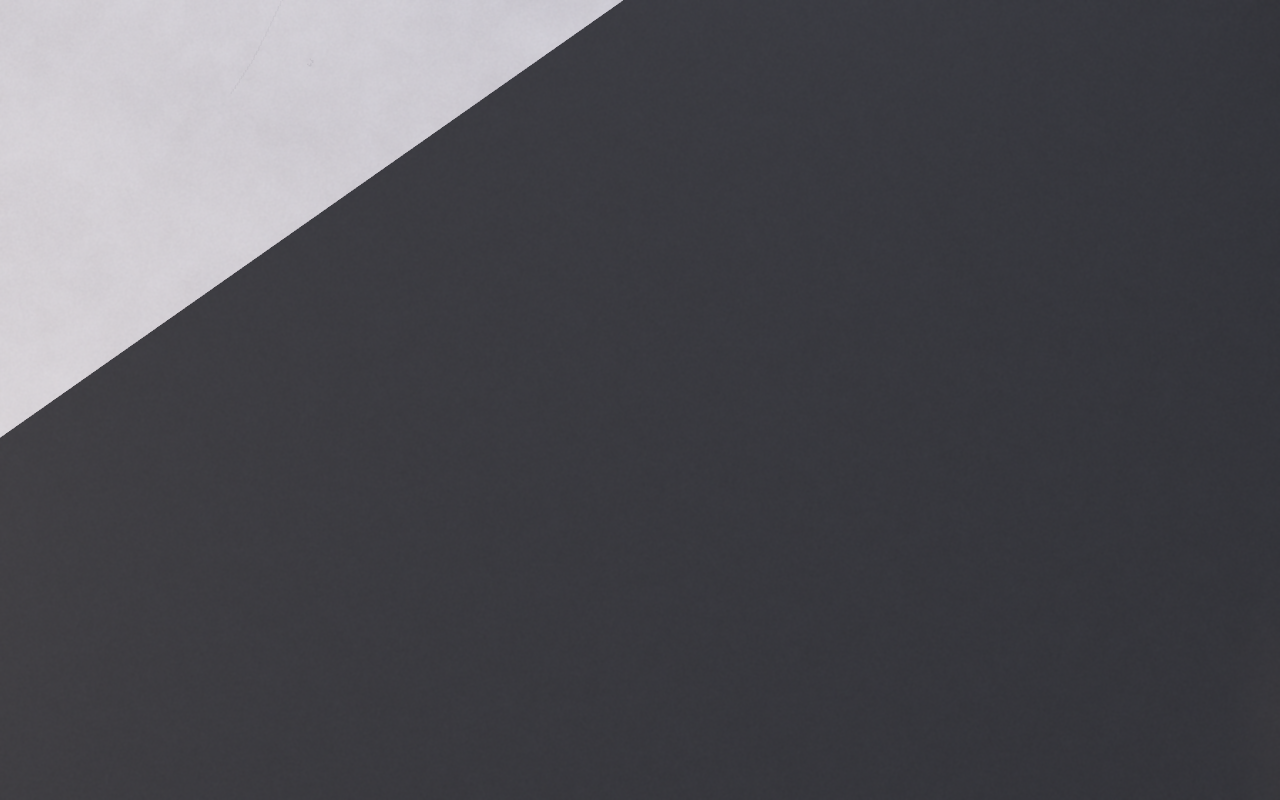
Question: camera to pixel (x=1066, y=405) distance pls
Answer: About 270 millimeters.

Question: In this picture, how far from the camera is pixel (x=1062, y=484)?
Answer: Approximately 268 millimeters.

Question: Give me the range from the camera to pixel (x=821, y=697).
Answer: Around 262 millimeters.

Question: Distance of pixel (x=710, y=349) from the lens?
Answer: Estimated at 271 millimeters.

